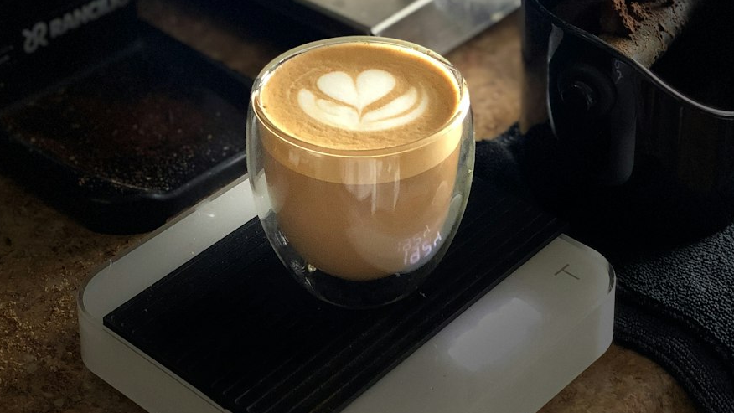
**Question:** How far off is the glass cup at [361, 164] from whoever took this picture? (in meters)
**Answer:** Depth: 0.743 meters.

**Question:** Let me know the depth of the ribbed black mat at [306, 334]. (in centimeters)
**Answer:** It's about 76.6 centimeters away.

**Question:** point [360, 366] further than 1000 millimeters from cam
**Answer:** No

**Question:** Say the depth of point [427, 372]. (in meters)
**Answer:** Approximately 0.757 meters.

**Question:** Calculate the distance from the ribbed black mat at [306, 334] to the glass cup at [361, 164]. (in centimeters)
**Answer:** About 7.1 centimeters apart.

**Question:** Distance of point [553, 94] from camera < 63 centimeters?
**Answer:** No

